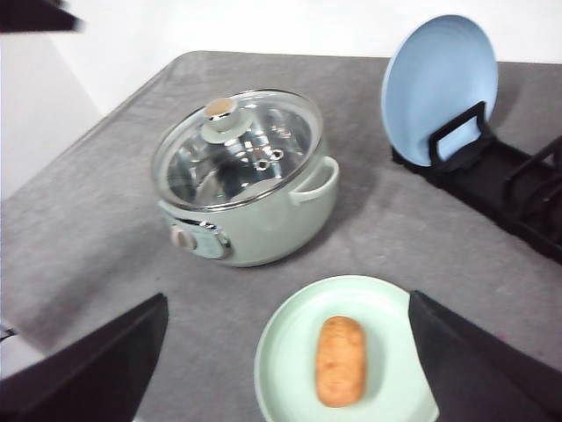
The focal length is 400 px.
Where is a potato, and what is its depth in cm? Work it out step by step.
Location: (342, 360)
Endpoints: (315, 361), (365, 361)
Size in the image = 365 - 315 = 50 px
True size ≈ 4.9 cm
Depth = focal length × true size / size in the image = 400 × 4.9 / 50 = 39.2 cm
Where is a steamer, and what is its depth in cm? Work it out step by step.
Location: (281, 229)
Endpoints: (162, 210), (326, 151)
Size in the image = √((326 - 162)² + (210 - 151)²) = 174 px
True size ≈ 22.3 cm
Depth = focal length × true size / size in the image = 400 × 22.3 / 174 = 51.3 cm
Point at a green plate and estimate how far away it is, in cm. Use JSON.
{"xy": [290, 344], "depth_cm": 46.1}
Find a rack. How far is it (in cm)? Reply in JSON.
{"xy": [509, 194], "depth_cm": 48.4}
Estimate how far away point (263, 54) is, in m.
1.000
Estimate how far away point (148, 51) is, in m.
1.235
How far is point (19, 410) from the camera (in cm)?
6.6
